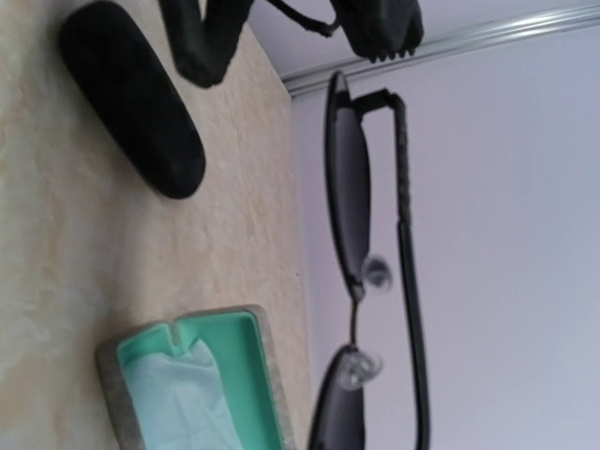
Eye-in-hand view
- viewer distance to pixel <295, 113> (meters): 0.849
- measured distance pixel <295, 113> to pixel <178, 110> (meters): 0.521
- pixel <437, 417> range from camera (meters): 0.599
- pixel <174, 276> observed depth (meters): 0.366
